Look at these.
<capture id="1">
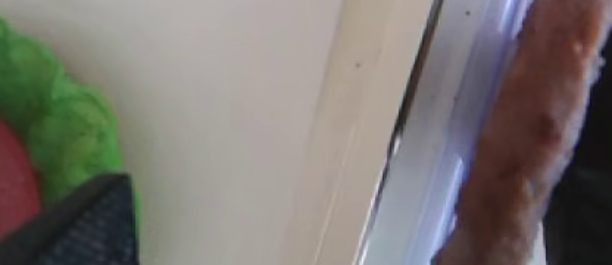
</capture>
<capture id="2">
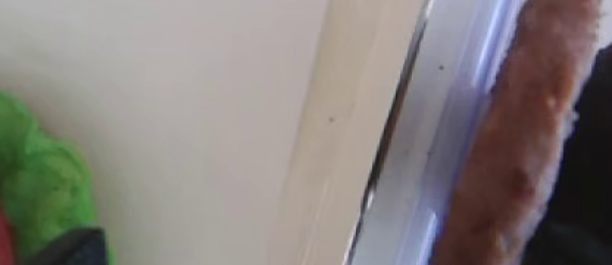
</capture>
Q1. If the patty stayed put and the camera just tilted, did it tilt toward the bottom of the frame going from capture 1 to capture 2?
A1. no

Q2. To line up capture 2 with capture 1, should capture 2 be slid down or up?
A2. up

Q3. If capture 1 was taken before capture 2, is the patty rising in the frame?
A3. no

